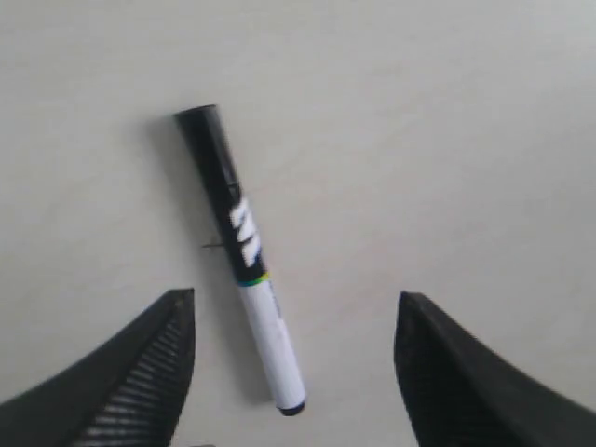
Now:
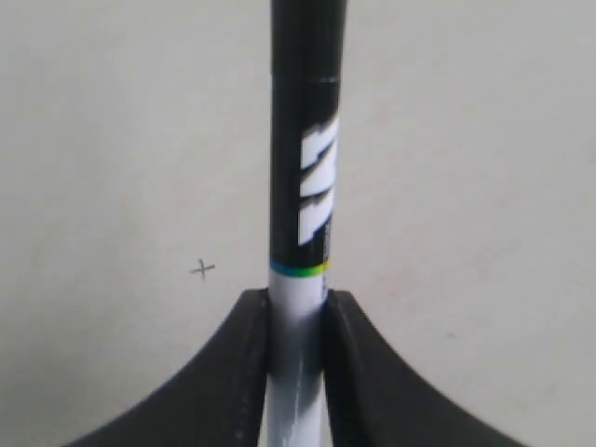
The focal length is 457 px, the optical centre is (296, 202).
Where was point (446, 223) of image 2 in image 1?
[414, 239]
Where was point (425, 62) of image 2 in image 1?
[427, 111]
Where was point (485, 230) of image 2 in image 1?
[441, 250]
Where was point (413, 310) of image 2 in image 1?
[373, 306]
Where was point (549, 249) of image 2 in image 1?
[483, 272]
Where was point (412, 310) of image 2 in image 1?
[373, 306]
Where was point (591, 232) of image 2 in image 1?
[514, 264]
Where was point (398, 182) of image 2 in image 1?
[386, 199]
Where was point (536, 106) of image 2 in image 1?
[497, 162]
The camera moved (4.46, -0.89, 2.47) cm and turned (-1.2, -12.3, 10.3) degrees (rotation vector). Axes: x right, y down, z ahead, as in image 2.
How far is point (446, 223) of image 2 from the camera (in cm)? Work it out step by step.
Match in image 1: (414, 239)
Lens distortion: small
Corrected for the turn = (414, 239) rotated by (1.2, 12.3, -10.3) degrees = (530, 199)
Shift in x = 530 - 446 = 84 px
Pixels from centre = 530 - 296 = 234 px
Depth = (focal length × move right - pixels from centre × move ahead) / shift = (457 × 4.46 - 234 × 2.47) / 84 = (2038.22 - 577.98) / 84 = 1460.24 / 84 = 17.4 cm
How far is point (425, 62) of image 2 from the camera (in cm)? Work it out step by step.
Match in image 1: (427, 111)
Lens distortion: small
Corrected for the turn = (427, 111) rotated by (1.2, 12.3, -10.3) degrees = (521, 59)
Shift in x = 521 - 425 = 96 px
Pixels from centre = 521 - 296 = 225 px
Depth = (focal length × move right - pixels from centre × move ahead) / shift = (457 × 4.46 - 225 × 2.47) / 96 = (2038.22 - 555.75) / 96 = 1482.47 / 96 = 15.4 cm
